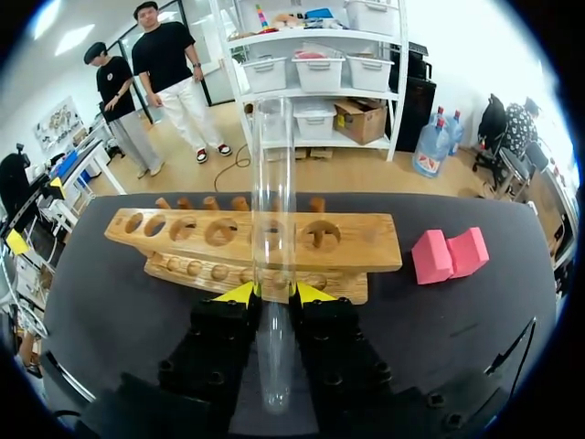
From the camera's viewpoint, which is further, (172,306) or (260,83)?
(260,83)

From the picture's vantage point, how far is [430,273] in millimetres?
132

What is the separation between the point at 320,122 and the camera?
1.243 metres

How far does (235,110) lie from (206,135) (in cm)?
126.7

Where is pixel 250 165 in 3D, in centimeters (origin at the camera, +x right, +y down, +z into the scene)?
(-25.6, -40.0, 158.0)

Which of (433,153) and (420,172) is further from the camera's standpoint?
(420,172)

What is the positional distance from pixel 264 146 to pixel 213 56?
3.422 m

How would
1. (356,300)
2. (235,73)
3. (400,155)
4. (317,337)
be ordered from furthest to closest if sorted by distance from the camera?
(400,155) → (235,73) → (356,300) → (317,337)

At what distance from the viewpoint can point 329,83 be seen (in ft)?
3.060

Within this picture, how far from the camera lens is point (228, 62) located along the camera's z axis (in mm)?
925

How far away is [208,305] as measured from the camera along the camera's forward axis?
0.268 ft

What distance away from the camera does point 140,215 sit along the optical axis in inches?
5.46

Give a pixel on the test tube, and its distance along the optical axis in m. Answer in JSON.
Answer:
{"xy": [275, 165], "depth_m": 0.108}

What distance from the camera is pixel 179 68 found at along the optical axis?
3.358 ft

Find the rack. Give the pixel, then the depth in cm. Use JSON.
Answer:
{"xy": [356, 241], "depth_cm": 9.6}

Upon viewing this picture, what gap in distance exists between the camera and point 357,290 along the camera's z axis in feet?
0.470

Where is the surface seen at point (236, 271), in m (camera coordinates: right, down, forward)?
(-0.041, 0.053, 0.169)

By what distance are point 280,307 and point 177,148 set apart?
8.183 feet

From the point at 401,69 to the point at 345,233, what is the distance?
1370mm
